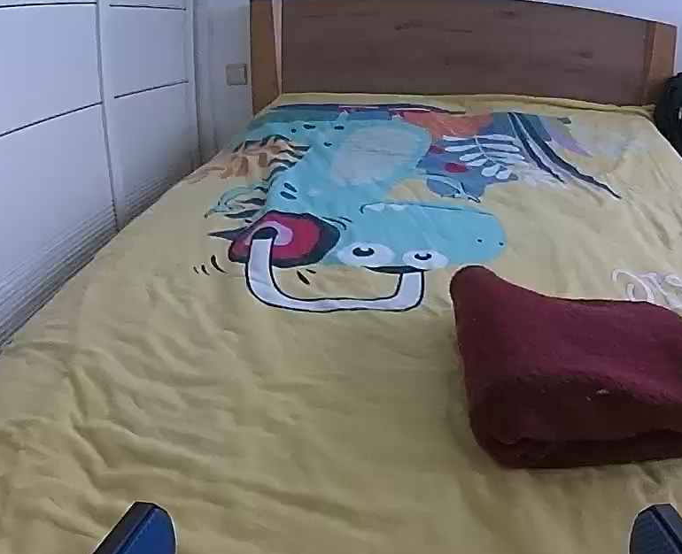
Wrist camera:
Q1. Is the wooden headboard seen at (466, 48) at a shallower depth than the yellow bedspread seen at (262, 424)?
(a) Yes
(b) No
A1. b

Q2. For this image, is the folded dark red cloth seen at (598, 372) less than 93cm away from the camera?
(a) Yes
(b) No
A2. a

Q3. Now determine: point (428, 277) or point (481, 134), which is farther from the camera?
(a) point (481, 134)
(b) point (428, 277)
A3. a

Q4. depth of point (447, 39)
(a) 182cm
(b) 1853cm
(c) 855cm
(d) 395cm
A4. a

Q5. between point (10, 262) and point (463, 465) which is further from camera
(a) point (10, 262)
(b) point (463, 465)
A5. a

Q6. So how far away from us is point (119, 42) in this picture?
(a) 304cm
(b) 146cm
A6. b

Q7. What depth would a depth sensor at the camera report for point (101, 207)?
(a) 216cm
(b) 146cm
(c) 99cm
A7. b

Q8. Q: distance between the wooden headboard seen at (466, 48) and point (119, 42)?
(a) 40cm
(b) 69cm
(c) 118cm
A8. c

